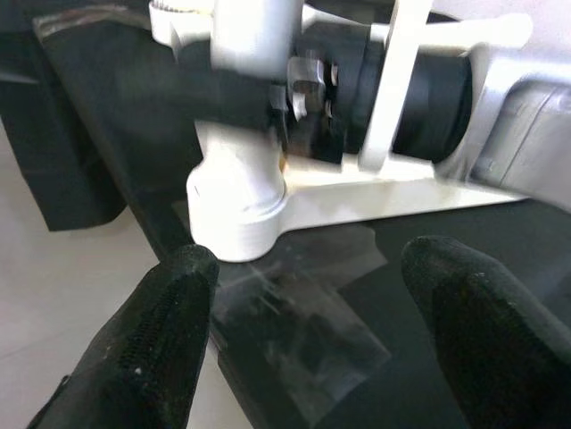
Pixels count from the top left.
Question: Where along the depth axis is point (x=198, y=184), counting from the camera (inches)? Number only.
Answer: 7.9

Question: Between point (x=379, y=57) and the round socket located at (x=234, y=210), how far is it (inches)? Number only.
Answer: 4.4

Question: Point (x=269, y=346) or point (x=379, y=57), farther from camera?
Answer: point (x=269, y=346)

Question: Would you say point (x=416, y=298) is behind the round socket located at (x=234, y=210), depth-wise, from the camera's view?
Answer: no

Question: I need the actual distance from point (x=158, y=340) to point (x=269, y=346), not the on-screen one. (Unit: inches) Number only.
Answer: 5.1

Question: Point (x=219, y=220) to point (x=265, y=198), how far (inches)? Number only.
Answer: 1.1

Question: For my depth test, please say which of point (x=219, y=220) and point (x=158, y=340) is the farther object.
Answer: point (x=219, y=220)

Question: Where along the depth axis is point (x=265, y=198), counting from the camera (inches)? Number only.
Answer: 7.9

